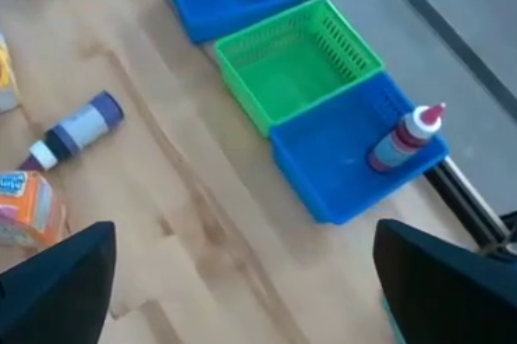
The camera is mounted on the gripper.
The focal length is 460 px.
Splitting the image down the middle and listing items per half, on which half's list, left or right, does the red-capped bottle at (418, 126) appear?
Right

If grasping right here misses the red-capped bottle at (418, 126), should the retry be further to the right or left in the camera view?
Right

